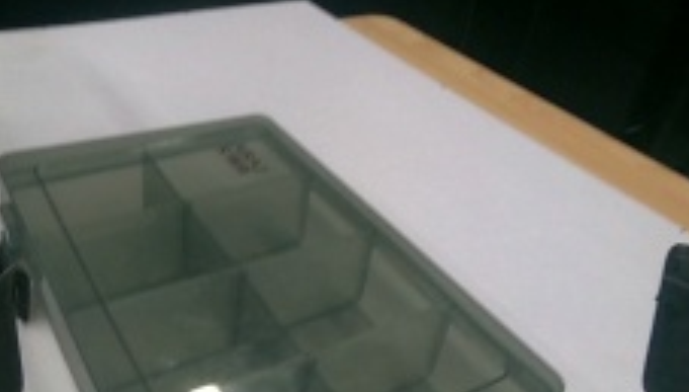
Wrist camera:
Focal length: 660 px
Of the spot at pixel (617, 208) and the spot at pixel (623, 53), the more distant from the viewpoint is the spot at pixel (623, 53).
Measured in 3D, the distance from the spot at pixel (529, 317) to the spot at pixel (341, 98) is 8.8 inches.
The segment joining the spot at pixel (280, 229) and the spot at pixel (617, 208) has a length of 8.3 inches.
In camera coordinates, the spot at pixel (280, 229) has a depth of 12.2 inches.
Seen from the camera, the spot at pixel (289, 123) lies at a depth of 17.1 inches.
From the viewpoint of this photo, the spot at pixel (468, 354) is 9.3 inches away.
